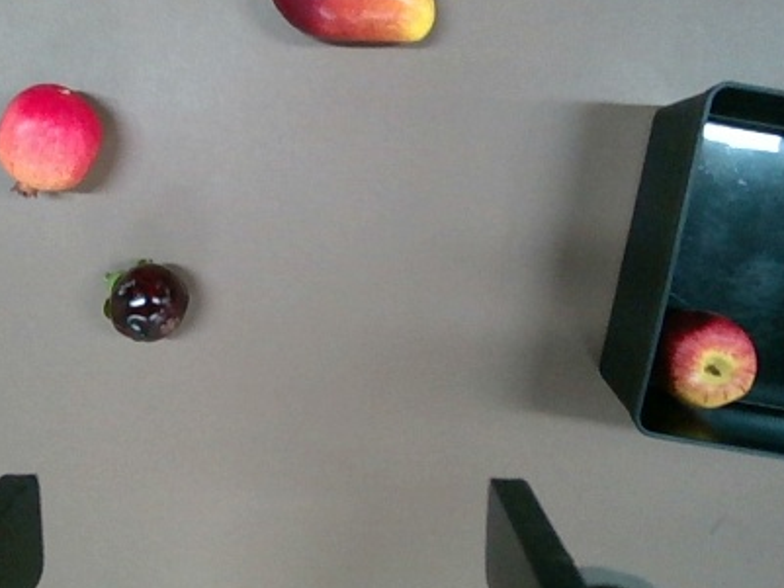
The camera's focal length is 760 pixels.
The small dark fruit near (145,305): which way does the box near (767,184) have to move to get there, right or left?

left

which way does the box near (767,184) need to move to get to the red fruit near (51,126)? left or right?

left

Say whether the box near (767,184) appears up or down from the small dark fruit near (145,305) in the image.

up

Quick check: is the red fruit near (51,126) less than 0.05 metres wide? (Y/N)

N

